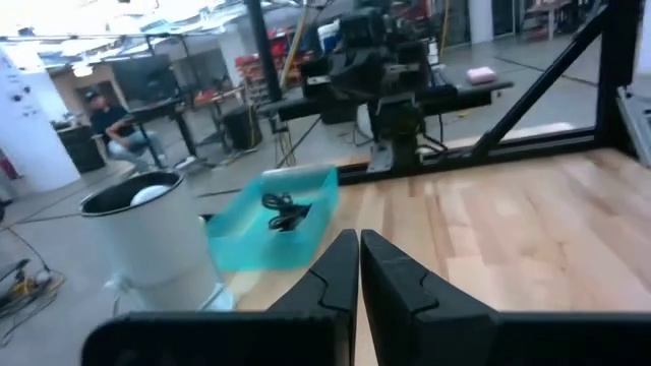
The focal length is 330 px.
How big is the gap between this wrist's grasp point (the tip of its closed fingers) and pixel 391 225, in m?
0.434

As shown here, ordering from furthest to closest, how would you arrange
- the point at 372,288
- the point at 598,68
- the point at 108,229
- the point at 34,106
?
the point at 34,106 → the point at 598,68 → the point at 108,229 → the point at 372,288

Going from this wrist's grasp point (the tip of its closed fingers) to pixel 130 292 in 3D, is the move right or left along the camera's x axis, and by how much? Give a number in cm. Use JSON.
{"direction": "left", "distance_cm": 22.3}

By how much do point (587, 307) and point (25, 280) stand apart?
3099mm

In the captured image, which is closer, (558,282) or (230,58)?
(558,282)

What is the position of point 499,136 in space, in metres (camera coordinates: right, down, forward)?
(0.324, -0.093, 0.619)

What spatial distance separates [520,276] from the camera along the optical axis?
1.213ft

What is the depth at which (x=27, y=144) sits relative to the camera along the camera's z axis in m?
3.724

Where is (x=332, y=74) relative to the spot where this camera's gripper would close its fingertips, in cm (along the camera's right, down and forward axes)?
(-0.6, -15.3, 28.7)

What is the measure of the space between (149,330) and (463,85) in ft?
3.717

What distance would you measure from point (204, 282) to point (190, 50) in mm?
3807

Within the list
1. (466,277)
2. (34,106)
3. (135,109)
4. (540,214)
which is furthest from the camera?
(34,106)

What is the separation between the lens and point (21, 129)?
144.48 inches

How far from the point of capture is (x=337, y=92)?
419 millimetres

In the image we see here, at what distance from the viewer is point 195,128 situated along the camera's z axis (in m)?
3.775

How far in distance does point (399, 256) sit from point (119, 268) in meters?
0.354

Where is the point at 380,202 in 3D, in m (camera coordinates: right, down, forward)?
(0.097, 0.031, 0.611)

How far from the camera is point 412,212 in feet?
1.814

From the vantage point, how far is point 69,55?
3826mm

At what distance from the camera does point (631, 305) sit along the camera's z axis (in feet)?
0.997

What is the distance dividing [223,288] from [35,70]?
16.044ft

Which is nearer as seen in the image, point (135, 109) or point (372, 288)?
point (372, 288)

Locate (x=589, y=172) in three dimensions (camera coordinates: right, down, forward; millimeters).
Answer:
(428, -22, 533)

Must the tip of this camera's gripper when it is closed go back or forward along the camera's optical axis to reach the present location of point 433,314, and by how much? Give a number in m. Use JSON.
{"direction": "back", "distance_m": 0.054}

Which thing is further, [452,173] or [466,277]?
[452,173]

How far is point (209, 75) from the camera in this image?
11.981 ft

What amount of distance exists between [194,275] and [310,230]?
0.184 m
